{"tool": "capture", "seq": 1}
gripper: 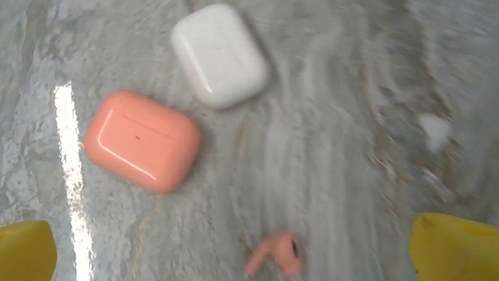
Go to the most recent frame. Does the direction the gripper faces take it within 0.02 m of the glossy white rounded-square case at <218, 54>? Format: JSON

{"answer": true}

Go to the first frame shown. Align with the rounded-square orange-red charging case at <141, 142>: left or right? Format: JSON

{"answer": "left"}

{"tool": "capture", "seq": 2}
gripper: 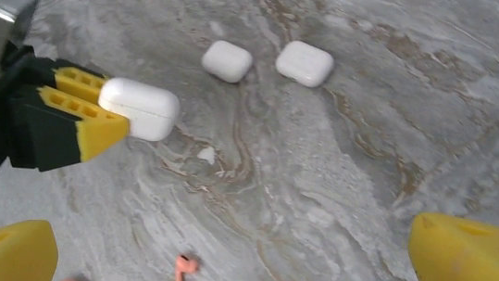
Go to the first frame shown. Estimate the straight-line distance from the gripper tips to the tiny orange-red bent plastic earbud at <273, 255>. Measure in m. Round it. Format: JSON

{"answer_m": 0.10}

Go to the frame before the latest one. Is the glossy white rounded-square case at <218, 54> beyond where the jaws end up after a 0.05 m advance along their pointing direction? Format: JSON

{"answer": true}

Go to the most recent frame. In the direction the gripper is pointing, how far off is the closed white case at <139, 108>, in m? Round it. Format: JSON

{"answer_m": 0.17}

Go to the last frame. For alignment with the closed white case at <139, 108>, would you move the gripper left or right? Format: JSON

{"answer": "left"}

